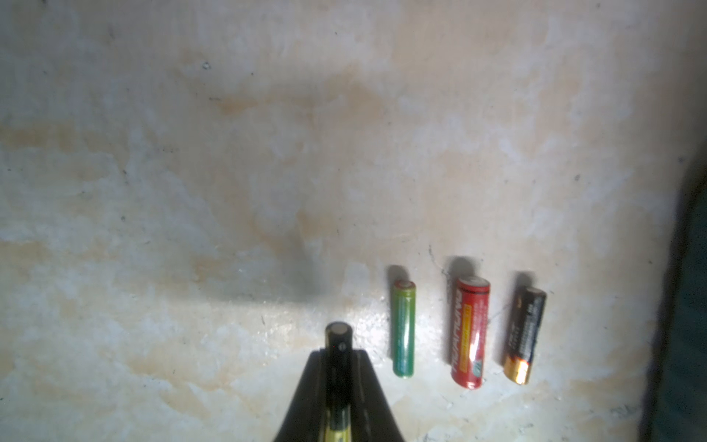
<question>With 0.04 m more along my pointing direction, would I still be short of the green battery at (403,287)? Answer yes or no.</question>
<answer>No</answer>
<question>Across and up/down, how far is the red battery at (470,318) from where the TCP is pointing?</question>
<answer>You'd go 0.055 m to the right and 0.003 m up.</answer>
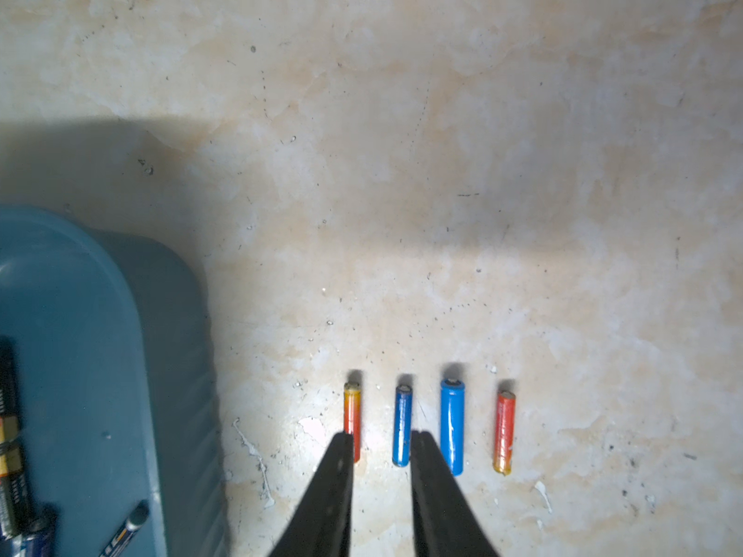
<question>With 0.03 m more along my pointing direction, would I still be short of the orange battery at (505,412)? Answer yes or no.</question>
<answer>Yes</answer>
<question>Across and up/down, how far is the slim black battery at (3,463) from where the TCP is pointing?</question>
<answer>You'd go 0.213 m to the left and 0.086 m down.</answer>
